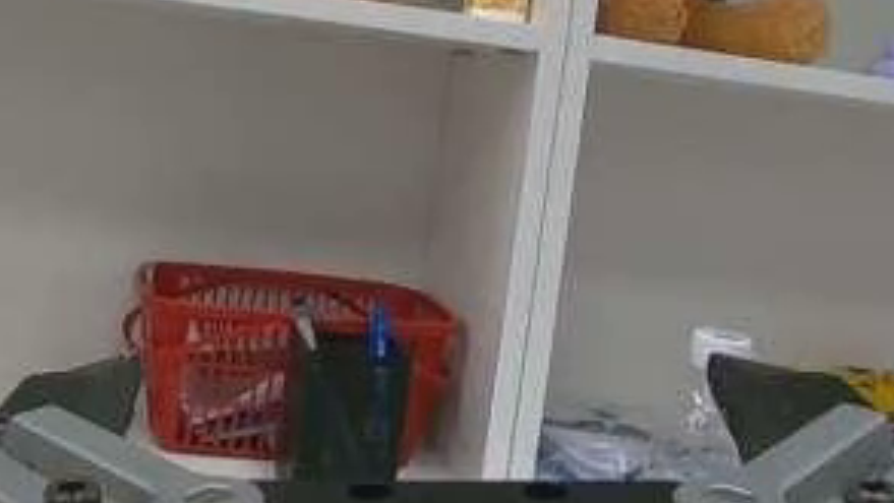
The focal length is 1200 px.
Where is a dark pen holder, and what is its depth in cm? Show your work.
Pixel: (346, 400)
Edges: (285, 403), (403, 414)
Size in the image = √((403 - 285)² + (414 - 403)²) = 119 px
Physical size ≈ 8.0 cm
Depth = focal length × physical size / size in the image = 1200 × 8.0 / 119 = 80.7 cm
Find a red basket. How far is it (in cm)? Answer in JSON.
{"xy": [212, 330], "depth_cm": 85.8}
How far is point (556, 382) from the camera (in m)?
1.108
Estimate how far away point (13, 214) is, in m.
1.009
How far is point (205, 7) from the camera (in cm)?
81.7
